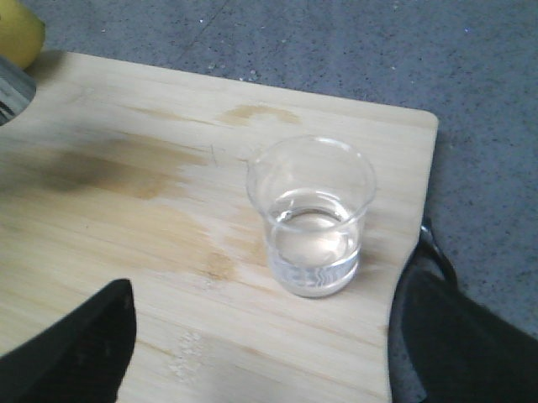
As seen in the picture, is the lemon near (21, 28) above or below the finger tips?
Above.

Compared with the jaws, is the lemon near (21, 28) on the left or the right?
Left.

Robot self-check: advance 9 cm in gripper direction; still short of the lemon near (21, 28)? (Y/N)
Y.

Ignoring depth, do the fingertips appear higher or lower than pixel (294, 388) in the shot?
Higher.

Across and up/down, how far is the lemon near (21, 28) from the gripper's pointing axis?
Left: 17.7 cm and up: 7.6 cm.

